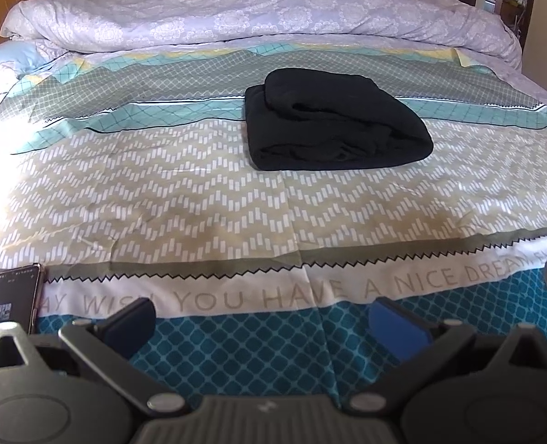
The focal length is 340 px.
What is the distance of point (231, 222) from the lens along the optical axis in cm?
31.1

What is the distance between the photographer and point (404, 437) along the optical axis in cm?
4.9

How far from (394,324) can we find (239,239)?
19.3 cm

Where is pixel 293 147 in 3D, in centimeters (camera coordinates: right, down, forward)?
(2.2, -8.1, 36.3)

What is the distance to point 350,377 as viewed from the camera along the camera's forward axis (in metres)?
0.200

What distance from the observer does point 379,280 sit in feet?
0.858

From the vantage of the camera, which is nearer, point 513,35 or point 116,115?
point 116,115

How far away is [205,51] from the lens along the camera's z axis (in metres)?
0.720

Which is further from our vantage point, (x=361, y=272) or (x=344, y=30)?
(x=344, y=30)

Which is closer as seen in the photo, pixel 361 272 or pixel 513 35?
pixel 361 272

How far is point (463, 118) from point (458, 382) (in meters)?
0.577

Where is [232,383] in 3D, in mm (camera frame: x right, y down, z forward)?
(-26, 102, 197)

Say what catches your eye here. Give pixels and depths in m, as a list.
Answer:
- bed (212, 200): 0.336 m
- rolled-up lilac floral duvet (259, 12): 0.849 m
- phone (9, 304): 0.219 m

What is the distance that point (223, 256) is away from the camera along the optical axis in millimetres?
281

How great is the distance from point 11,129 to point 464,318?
71.4 cm

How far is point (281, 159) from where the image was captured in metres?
0.364

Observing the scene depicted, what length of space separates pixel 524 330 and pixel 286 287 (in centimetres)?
19.0

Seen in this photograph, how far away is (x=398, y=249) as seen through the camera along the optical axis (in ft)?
0.941
